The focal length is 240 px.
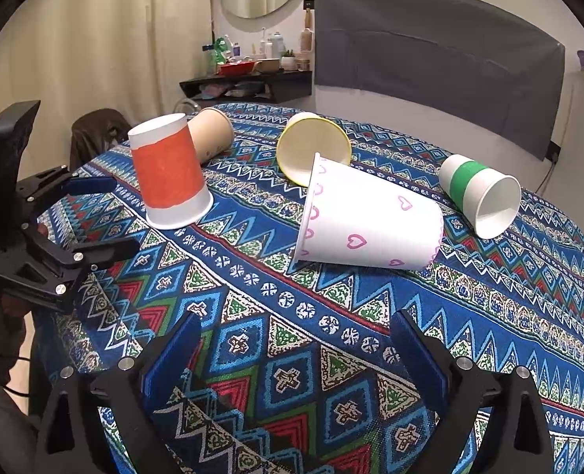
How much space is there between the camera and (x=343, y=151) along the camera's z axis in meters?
0.231

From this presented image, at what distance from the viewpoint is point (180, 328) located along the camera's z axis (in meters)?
0.087

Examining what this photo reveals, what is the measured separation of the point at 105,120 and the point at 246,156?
3.588ft

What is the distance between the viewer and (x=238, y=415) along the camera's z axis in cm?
9.5

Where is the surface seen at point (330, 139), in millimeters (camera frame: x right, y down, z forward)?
(38, -96, 223)

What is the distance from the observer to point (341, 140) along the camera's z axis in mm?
221

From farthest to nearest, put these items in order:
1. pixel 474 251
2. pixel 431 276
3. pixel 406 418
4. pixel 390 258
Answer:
pixel 474 251, pixel 431 276, pixel 390 258, pixel 406 418

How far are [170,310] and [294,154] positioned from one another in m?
0.180

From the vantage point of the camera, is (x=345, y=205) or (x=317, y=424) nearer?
(x=317, y=424)

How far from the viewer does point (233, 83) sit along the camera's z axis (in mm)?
984

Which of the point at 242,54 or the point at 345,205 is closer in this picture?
the point at 345,205

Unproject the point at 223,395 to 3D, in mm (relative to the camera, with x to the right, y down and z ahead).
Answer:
(-36, 83, 103)

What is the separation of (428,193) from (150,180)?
0.965 ft

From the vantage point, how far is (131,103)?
2.963 feet

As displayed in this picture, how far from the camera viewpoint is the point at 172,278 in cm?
15.9

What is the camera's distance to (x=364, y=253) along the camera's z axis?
5.50 inches

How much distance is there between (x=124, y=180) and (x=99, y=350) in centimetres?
26.1

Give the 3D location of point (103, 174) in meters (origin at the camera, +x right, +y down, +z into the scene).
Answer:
(-0.316, -0.109, 0.307)

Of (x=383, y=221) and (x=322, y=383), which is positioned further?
(x=383, y=221)

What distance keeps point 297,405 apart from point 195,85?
1.476 metres

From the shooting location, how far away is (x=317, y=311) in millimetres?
145

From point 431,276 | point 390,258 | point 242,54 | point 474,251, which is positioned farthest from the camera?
point 242,54

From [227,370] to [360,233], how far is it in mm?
106
